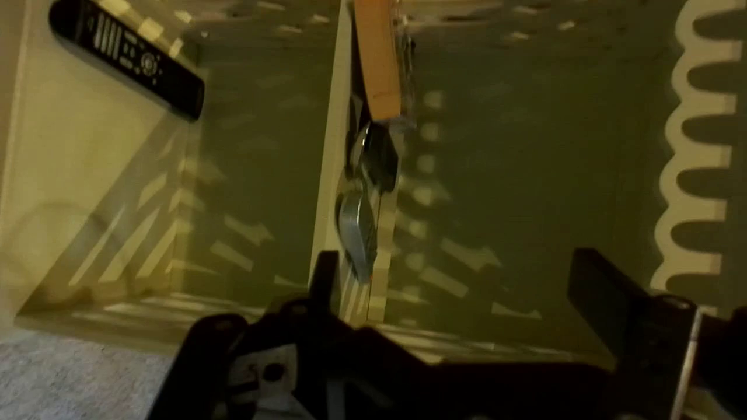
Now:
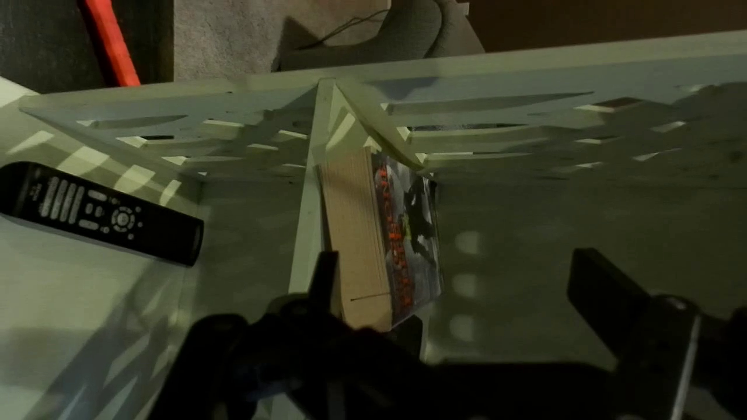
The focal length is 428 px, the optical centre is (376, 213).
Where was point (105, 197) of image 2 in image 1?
[135, 40]
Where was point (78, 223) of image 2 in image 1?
[119, 59]
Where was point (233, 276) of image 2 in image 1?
[235, 129]
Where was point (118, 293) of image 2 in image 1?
[142, 133]
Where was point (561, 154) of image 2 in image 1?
[509, 22]
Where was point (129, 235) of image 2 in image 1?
[153, 80]
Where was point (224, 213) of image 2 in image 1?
[223, 74]
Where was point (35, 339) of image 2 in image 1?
[88, 157]
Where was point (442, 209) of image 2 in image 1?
[414, 72]
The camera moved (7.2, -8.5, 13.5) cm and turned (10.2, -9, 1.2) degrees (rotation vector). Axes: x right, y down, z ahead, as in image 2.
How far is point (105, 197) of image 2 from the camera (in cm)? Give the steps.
In image 1: (135, 40)
Lens distortion: small
Corrected for the turn = (135, 40) rotated by (-10.2, 9, -1.2) degrees = (224, 136)
Disparity in x = 224 - 105 = 119 px
Pixels from centre = 224 - 376 = -152 px
Depth = (focal length · move right - pixels from centre · move ahead) / disparity = (428 · 7.2 - (-152) · 13.5) / 119 = (3081.6 - (-2052)) / 119 = 5133.6 / 119 = 43.1 cm
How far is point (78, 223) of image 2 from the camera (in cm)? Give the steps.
In image 1: (119, 59)
Lens distortion: small
Corrected for the turn = (119, 59) rotated by (-10.2, 9, -1.2) degrees = (210, 153)
Disparity in x = 210 - 78 = 132 px
Pixels from centre = 210 - 376 = -166 px
Depth = (focal length · move right - pixels from centre · move ahead) / disparity = (428 · 7.2 - (-166) · 13.5) / 132 = (3081.6 - (-2241)) / 132 = 5322.6 / 132 = 40.3 cm
